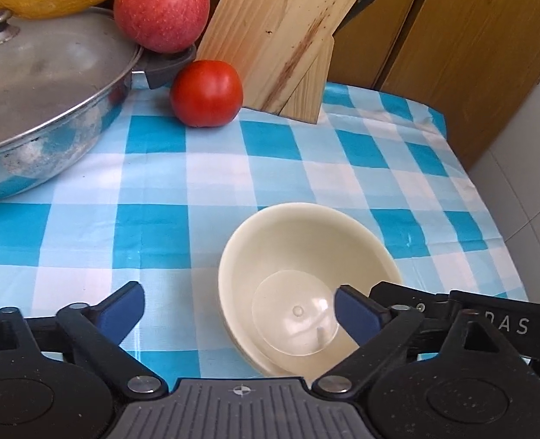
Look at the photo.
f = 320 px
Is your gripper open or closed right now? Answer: It is open
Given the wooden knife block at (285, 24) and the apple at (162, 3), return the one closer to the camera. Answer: The apple
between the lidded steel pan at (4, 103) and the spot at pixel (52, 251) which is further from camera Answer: The lidded steel pan at (4, 103)
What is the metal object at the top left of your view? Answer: A lidded pan
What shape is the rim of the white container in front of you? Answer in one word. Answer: Round
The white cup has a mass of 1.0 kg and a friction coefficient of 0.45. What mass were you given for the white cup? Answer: 1.0 kg
